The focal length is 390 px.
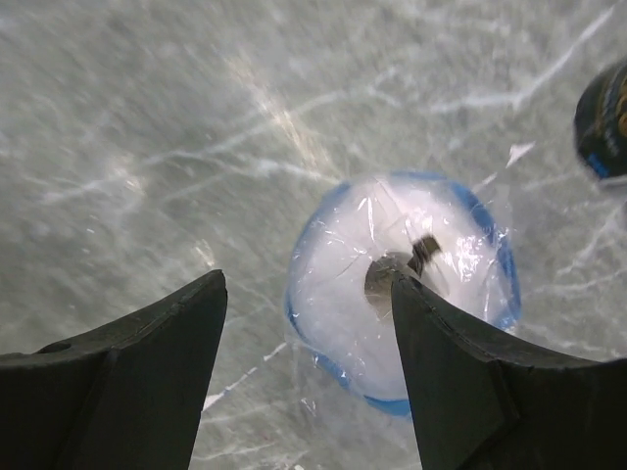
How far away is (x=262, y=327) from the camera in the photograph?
0.957 ft

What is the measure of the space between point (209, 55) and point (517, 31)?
8.96 inches

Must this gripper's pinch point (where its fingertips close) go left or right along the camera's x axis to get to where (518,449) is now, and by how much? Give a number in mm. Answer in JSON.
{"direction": "right", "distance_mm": 36}

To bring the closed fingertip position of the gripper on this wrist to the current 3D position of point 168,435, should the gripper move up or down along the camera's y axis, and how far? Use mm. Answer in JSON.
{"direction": "down", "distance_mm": 32}

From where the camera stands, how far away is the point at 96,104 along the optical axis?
28.0 centimetres

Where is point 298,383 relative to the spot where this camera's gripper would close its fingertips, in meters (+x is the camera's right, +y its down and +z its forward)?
(-0.012, 0.097, 0.145)

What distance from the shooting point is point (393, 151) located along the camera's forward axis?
0.28 meters

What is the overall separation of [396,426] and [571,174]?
234mm

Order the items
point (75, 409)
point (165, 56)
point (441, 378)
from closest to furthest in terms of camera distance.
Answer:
point (75, 409) → point (441, 378) → point (165, 56)

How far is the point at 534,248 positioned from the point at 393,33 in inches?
7.56

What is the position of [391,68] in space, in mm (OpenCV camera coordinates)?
(52, -121, 282)

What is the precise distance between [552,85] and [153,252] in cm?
32.2

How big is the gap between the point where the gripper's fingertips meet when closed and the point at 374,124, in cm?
17.2

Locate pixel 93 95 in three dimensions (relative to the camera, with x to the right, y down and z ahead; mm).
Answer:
(-167, -101, 280)

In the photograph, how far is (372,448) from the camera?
29.8cm

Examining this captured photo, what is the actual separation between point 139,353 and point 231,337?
0.722 ft

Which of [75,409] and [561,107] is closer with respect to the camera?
[75,409]

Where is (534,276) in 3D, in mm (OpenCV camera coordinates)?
(163, 33, 292)

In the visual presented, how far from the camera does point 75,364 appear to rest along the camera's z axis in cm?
6.1

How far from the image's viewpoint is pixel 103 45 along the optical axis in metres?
0.28

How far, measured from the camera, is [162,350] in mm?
91

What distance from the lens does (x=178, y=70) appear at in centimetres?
28.0

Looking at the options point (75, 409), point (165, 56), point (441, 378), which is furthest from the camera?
point (165, 56)

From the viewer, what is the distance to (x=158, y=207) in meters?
0.28

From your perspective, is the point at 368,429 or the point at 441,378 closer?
the point at 441,378

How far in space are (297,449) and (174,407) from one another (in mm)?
235
